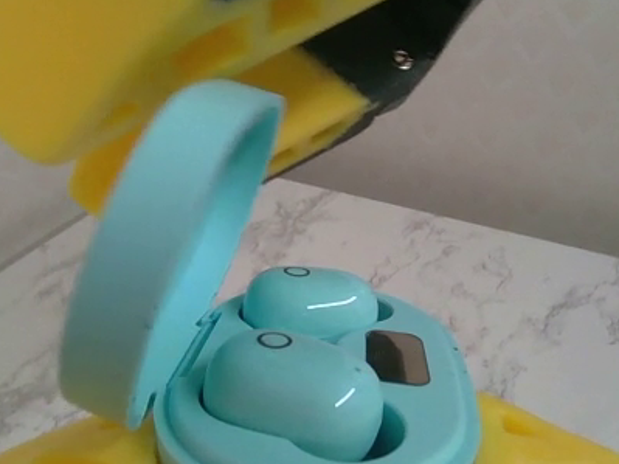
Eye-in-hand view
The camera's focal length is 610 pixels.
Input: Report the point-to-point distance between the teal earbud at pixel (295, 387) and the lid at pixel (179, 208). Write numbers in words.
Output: Two centimetres.
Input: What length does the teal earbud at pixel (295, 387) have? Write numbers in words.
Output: Two centimetres.
